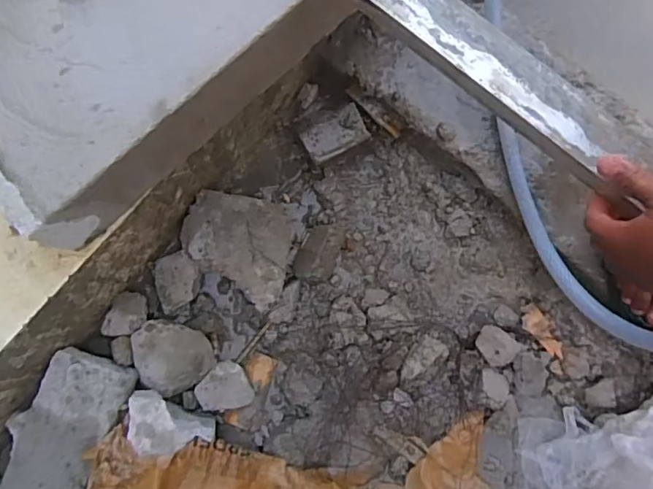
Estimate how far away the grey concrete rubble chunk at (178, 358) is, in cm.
66.9
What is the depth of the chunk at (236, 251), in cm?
68.3
